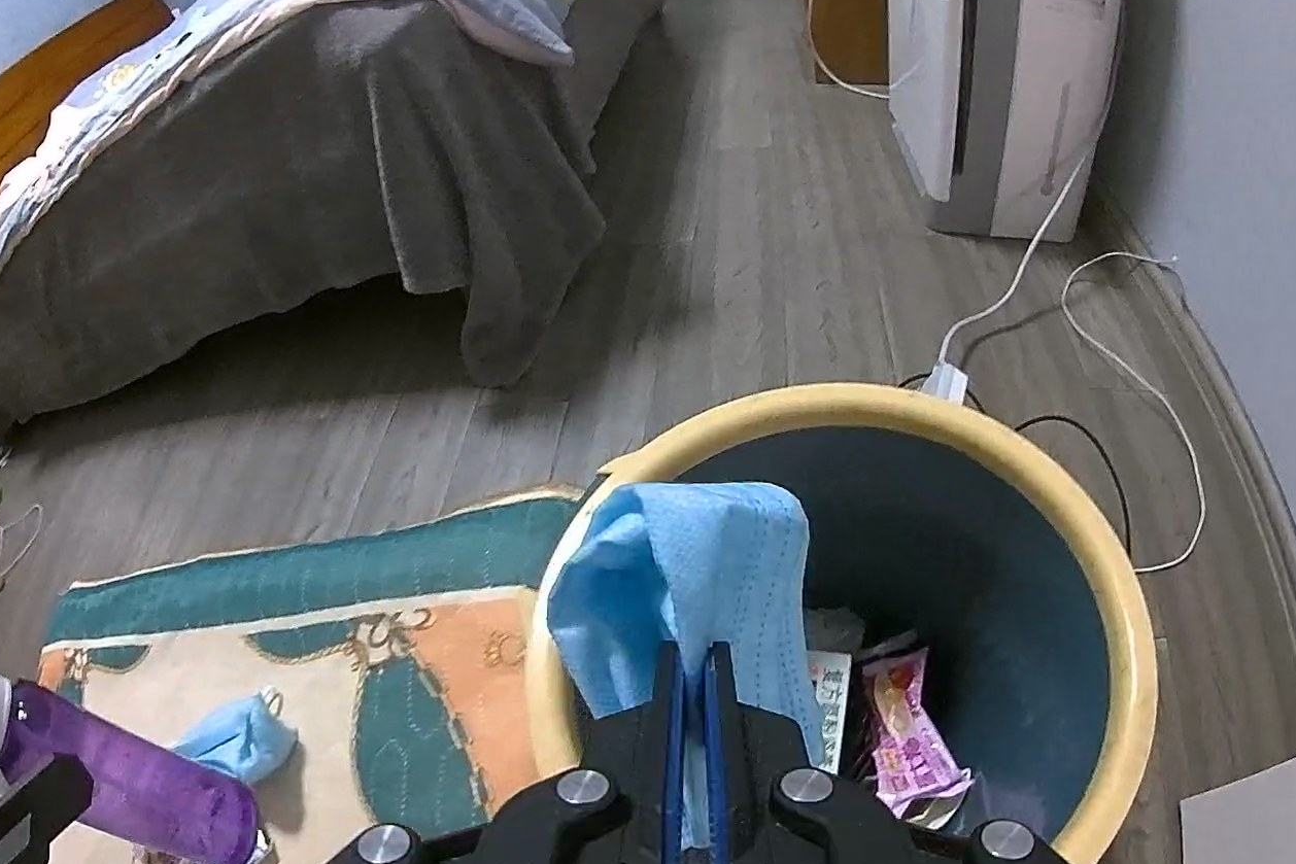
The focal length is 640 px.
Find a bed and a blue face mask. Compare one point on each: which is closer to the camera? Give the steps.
Bed: at (291, 138), depth: about 49.0 cm
Blue face mask: at (692, 581), depth: about 11.5 cm
Depths: 11.5 < 49.0
Closer: blue face mask
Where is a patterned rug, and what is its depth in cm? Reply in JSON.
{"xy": [394, 674], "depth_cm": 27.2}
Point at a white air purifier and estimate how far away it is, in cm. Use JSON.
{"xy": [1001, 35], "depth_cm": 52.0}
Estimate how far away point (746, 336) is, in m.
0.706
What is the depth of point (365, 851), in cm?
6.2
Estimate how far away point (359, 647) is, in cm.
28.0
